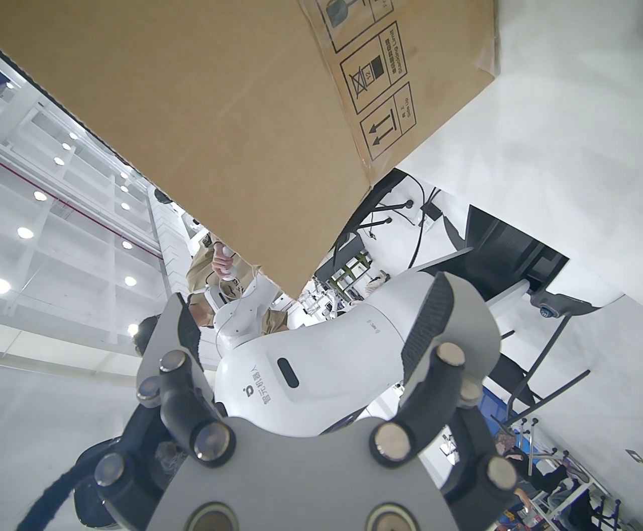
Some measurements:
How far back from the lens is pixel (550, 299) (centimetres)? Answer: 67.0
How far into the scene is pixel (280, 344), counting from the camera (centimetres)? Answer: 51.8
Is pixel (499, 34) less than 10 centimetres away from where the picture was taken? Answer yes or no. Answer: no
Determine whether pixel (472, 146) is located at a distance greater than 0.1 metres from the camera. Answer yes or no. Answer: yes
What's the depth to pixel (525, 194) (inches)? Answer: 10.2
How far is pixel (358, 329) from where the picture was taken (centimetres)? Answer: 53.4
